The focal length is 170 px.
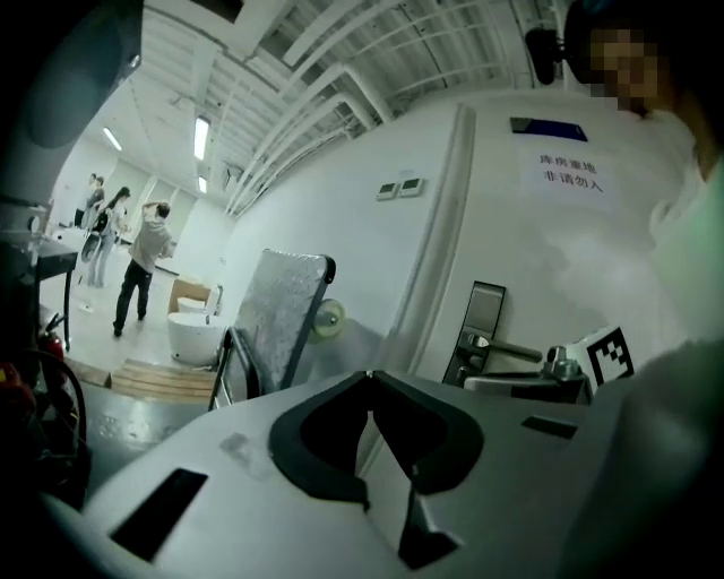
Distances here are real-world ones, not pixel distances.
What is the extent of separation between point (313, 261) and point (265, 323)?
11.37 inches

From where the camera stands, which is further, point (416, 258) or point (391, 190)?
point (391, 190)

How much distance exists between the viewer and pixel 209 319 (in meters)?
1.518

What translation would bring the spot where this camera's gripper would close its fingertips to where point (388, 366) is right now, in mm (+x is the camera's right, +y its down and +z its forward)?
(54, 150, 309)

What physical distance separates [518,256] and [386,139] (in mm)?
972

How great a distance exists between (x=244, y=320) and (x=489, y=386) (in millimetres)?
864

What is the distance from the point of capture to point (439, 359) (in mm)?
345

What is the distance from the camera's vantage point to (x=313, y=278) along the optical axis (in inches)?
17.38

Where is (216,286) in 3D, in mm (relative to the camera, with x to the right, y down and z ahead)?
(-2325, -34, 2191)

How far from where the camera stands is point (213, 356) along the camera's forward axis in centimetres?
148.0

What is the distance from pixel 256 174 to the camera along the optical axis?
1.974m

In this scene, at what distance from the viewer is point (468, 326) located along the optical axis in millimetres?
323

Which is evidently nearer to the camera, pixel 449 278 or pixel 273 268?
pixel 449 278

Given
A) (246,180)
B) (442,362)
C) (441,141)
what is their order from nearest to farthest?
1. (442,362)
2. (441,141)
3. (246,180)

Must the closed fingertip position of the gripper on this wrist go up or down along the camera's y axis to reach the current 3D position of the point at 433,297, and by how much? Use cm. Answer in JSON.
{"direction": "up", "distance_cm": 3.0}

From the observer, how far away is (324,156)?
4.371 ft

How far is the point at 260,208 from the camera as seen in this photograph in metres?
2.342

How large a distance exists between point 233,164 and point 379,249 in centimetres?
346.9

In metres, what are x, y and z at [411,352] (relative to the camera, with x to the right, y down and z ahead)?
(0.115, 0.158, 0.402)

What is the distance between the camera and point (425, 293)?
1.388 ft

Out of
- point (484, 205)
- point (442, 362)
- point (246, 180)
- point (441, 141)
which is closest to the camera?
point (442, 362)

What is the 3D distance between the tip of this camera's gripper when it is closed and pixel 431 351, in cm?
30.3

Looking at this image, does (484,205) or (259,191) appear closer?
(484,205)

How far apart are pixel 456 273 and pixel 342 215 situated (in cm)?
62.2

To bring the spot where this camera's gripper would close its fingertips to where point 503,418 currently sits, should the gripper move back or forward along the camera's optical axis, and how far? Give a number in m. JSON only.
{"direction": "back", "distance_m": 0.066}

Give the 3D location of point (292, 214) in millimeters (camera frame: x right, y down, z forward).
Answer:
(-586, -605, 1260)

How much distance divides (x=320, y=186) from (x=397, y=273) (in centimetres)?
100.3
